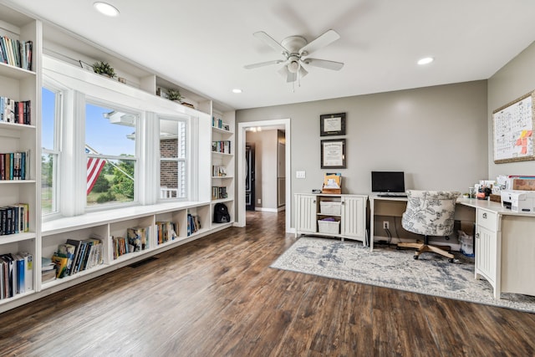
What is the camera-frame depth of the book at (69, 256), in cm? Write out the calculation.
Edge pixels: (67, 242), (63, 277)
True span across the line of sight: about 33.9 cm
Span in the image = sqrt((67 - 63)^2 + (277 - 242)^2) = 35 px
Focal length: about 240 px
Depth = focal length * true span / span in the image = 240 * 33.9 / 35 = 232.5 cm
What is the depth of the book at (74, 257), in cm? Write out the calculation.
Edge pixels: (73, 239), (70, 275)
True span across the line of sight: about 35.5 cm
Span in the image = sqrt((73 - 70)^2 + (275 - 239)^2) = 36 px
Depth = focal length * true span / span in the image = 240 * 35.5 / 36 = 236.7 cm
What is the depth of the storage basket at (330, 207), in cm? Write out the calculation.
Edge pixels: (319, 208), (341, 208)
True span across the line of sight: about 35.1 cm
Span in the image = 341 - 319 = 22 px
Depth = focal length * true span / span in the image = 240 * 35.1 / 22 = 382.9 cm
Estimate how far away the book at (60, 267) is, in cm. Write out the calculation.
Edge pixels: (60, 254), (58, 278)
True span across the line of sight: about 22.5 cm
Span in the image = sqrt((60 - 58)^2 + (278 - 254)^2) = 24 px
Depth = focal length * true span / span in the image = 240 * 22.5 / 24 = 225.0 cm
